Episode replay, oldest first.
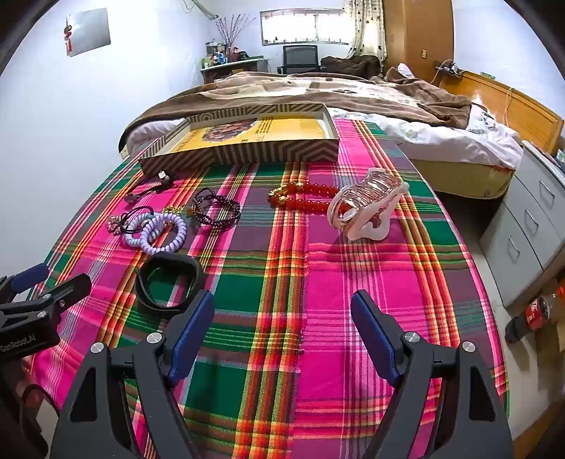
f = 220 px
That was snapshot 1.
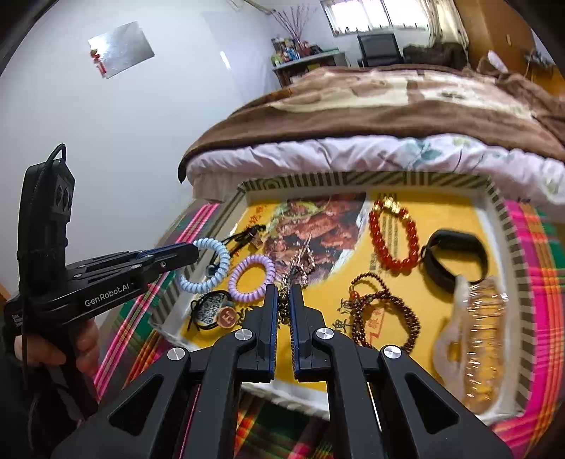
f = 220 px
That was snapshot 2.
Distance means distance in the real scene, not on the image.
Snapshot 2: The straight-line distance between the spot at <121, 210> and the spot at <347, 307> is 1318 mm.
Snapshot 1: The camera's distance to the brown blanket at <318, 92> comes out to 856 mm.
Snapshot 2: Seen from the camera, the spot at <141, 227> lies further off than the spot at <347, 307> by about 975 mm.
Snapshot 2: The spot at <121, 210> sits 1010 mm from the camera.
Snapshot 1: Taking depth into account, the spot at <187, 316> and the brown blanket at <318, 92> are 1079 mm apart.
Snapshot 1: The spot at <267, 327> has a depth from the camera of 140 mm.
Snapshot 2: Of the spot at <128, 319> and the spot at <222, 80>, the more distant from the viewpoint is the spot at <222, 80>.
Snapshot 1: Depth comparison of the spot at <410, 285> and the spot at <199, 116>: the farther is the spot at <199, 116>.
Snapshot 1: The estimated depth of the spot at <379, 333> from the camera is 77 mm.
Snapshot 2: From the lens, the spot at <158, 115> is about 1079 mm away.
